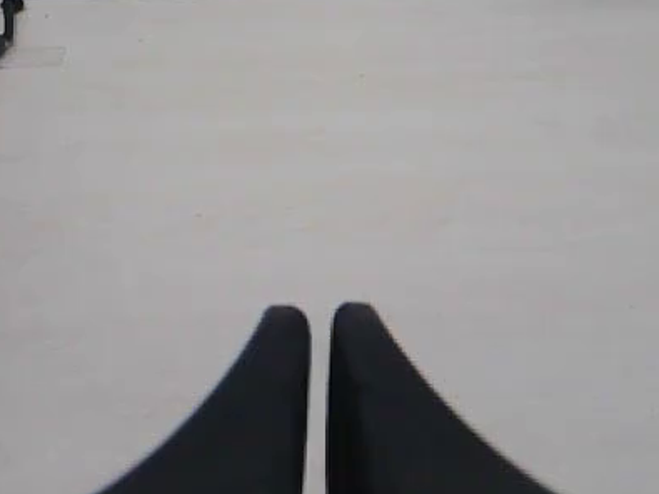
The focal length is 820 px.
Q: camera to the spot at pixel (272, 202) distance pls
A: Maybe 0.455 meters.
Q: I wonder if the spot at pixel (427, 274) is further away from the camera than the spot at pixel (32, 64). True or false?
A: False
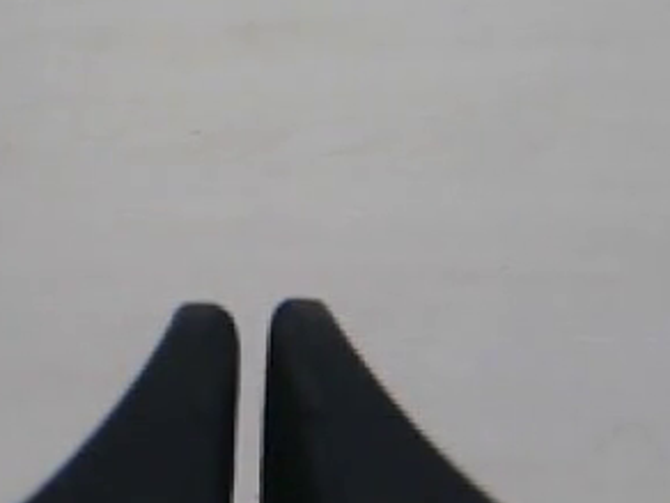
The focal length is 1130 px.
Q: camera to the spot at pixel (308, 127) distance pls
A: Maybe 0.444 meters.
Q: I wonder if the spot at pixel (400, 136) is further away from the camera than the spot at pixel (395, 357). True or false?
A: True
